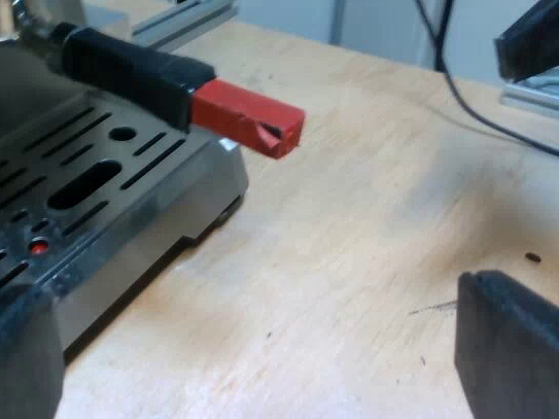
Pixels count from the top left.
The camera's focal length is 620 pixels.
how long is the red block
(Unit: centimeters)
4.8cm
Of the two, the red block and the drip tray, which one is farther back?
The drip tray
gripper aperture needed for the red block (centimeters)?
2.3cm
